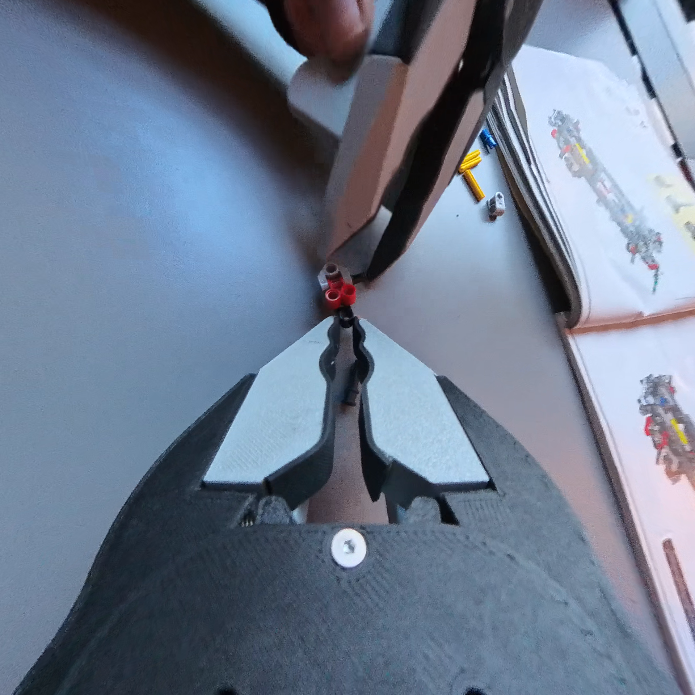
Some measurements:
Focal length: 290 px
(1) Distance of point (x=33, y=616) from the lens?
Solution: Approx. 10.2 centimeters
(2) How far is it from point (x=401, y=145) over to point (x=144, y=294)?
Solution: Approx. 12.6 centimeters
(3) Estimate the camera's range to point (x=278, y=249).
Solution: Approx. 15.8 centimeters
